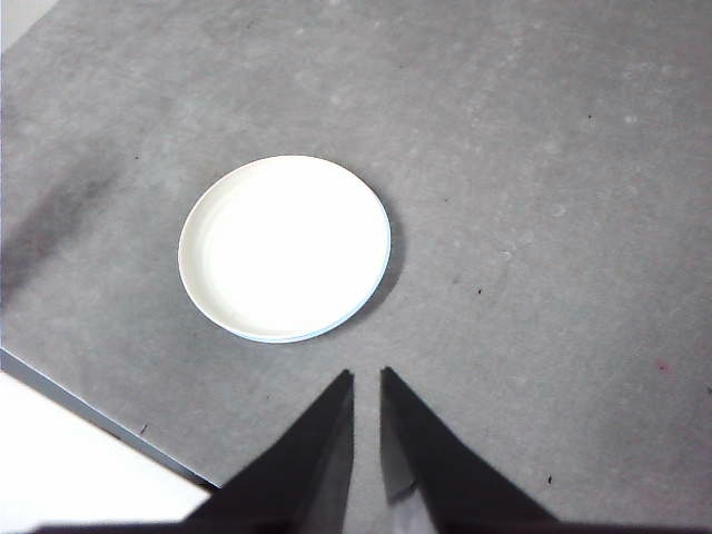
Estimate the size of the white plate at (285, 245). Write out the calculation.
Physical size ≈ 19.8 cm
Opposite edges: (212, 320), (355, 176)
Size in pixels = √((355 - 212)² + (320 - 176)²) = 203 px
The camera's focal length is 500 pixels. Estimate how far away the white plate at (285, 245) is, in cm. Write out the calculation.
Depth = focal length · physical size / size in pixels = 500 · 19.8 / 203 = 48.8 cm
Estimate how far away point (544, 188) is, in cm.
50.9
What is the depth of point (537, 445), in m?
0.403
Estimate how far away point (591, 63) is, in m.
0.574
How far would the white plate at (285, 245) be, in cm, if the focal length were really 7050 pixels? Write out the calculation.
Depth = focal length · physical size / size in pixels = 7050 · 19.8 / 203 = 687.6 cm
